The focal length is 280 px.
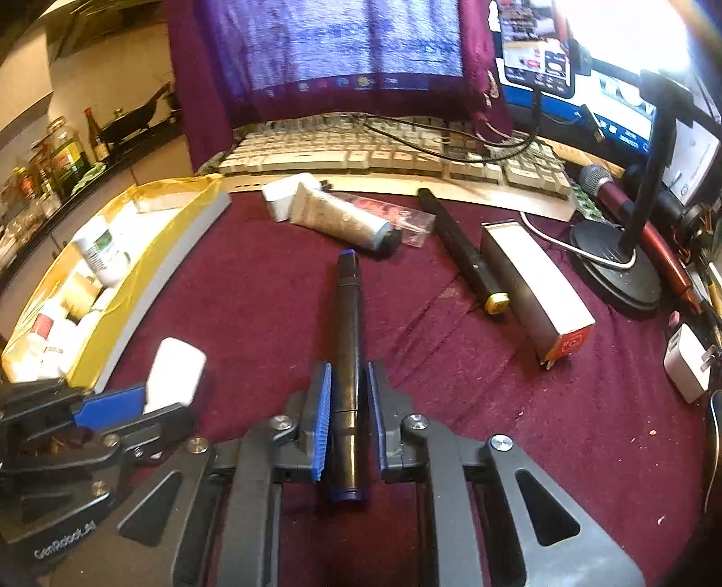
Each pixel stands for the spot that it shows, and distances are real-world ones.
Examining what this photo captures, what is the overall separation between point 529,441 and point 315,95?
0.400 meters

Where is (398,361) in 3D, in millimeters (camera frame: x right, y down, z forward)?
(25, 32, 134)

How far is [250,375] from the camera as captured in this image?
13.7 centimetres

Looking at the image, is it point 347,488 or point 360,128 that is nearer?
point 347,488

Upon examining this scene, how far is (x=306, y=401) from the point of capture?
0.092 metres

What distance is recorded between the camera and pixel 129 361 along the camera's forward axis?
0.485 ft

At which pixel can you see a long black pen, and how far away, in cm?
[347, 343], 12.9 cm

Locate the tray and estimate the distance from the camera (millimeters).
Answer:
(166,258), 193 millimeters

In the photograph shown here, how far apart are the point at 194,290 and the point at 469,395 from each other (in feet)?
0.642

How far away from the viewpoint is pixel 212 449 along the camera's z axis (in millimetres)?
66

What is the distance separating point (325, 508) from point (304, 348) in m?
0.083

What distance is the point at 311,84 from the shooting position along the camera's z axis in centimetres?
27.8

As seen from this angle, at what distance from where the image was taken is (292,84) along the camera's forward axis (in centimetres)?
27.9

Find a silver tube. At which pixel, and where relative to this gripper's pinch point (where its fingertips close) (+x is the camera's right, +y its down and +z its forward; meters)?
(342,219), offset (-0.005, -0.092, 0.064)

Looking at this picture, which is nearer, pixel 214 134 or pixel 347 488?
pixel 347 488

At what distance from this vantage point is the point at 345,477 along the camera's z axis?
86 mm

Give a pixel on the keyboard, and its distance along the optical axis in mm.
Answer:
(383, 155), 257 mm

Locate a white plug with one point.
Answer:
(686, 361)

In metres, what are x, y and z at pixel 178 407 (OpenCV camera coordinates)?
(-0.078, 0.051, 0.104)

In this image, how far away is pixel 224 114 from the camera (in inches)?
12.13

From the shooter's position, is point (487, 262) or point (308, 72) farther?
point (308, 72)

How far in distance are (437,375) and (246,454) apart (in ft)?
0.311
